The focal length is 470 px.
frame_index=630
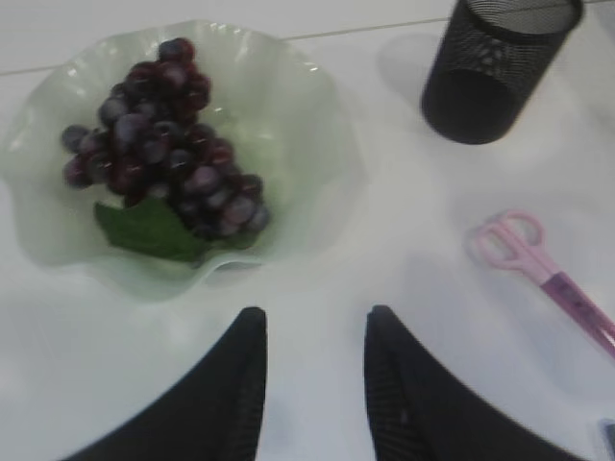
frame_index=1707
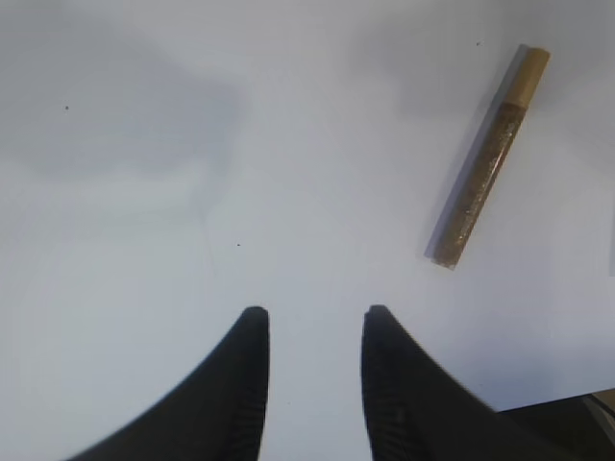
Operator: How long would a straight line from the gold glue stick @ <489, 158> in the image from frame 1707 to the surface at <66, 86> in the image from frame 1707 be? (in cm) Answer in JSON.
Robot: {"estimate_cm": 23}
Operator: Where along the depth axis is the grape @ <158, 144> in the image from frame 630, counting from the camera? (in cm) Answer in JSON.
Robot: {"estimate_cm": 27}
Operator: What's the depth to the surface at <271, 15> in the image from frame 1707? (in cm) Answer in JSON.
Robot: {"estimate_cm": 25}
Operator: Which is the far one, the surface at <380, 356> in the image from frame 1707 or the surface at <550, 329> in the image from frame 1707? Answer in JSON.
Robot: {"estimate": "surface at <550, 329> in the image from frame 1707"}
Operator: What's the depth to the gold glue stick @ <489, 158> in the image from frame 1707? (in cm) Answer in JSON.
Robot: {"estimate_cm": 27}
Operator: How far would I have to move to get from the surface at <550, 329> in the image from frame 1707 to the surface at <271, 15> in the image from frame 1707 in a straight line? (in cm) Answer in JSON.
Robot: {"estimate_cm": 25}
